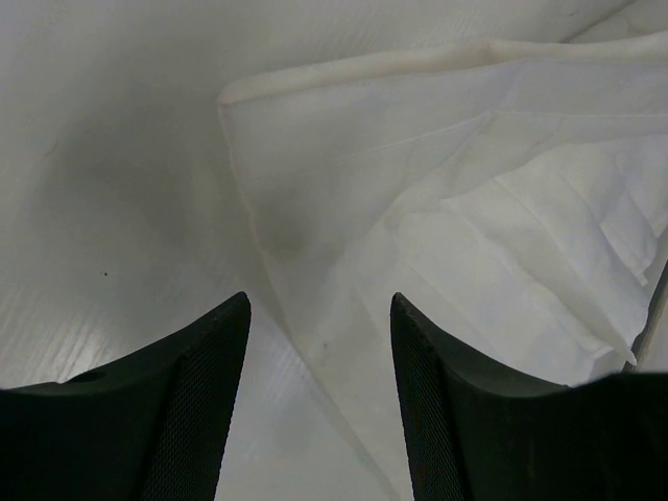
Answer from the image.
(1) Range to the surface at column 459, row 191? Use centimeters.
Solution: Somewhere near 26.7 cm.
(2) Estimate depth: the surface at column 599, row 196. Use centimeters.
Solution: I'd estimate 33.8 cm.
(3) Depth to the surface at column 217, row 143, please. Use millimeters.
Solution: Roughly 205 mm.
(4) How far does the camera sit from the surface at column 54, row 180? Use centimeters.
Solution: Close to 17.8 cm.
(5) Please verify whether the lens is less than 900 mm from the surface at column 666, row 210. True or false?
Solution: true
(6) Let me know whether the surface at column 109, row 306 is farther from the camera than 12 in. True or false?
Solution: false
